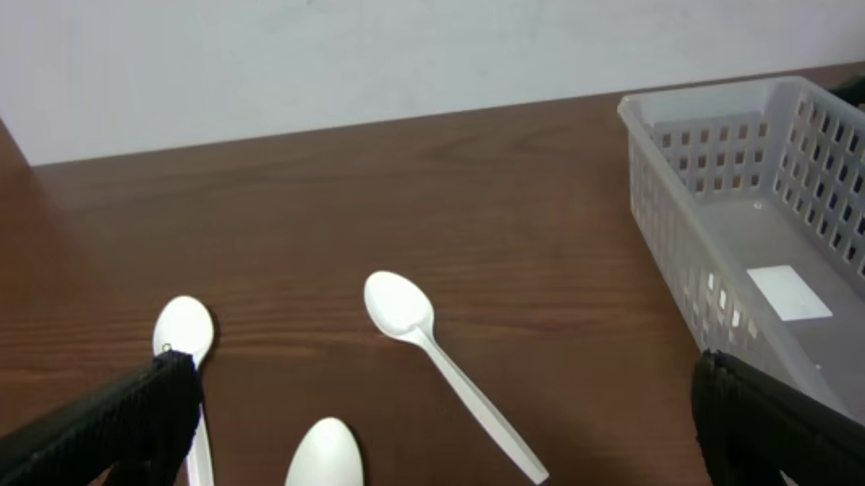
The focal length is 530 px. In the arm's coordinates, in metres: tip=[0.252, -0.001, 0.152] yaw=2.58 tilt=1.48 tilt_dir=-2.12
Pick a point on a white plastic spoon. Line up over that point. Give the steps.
White plastic spoon: pixel (336, 460)
Spot straight below the gripper: below the image
Offset right in the image ≈ -0.070 m
Offset up in the image ≈ 0.085 m
Image right, in the arm's axes = (cos(yaw), sin(yaw)) = (cos(2.58), sin(2.58)) = (-0.846, 0.533)
Image up, in the arm's axes = (-sin(yaw), cos(yaw)) = (-0.533, -0.846)
Move = offset right × image right + offset up × image up = -0.070 × (-0.846, 0.533) + 0.085 × (-0.533, -0.846) = (0.014, -0.109) m
New position = tip + move = (0.252, -0.001) + (0.014, -0.109) = (0.266, -0.110) m
Length of the move = √(0.014² + (-0.109)²) = 0.110 m
Already lined up (within 0.02 m)? 0.110 ≥ 0.02, so no
